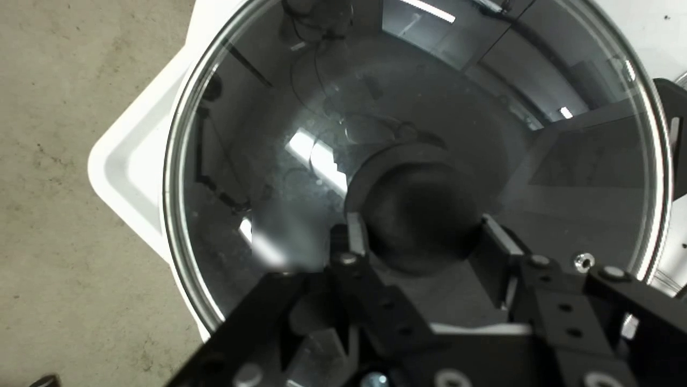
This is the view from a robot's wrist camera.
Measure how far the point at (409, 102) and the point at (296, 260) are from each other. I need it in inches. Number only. 4.1
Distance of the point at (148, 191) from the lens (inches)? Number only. 12.8
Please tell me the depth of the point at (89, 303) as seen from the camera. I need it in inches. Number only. 43.7
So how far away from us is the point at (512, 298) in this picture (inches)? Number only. 5.2
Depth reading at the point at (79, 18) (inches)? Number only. 40.1
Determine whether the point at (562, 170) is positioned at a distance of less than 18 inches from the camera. Yes
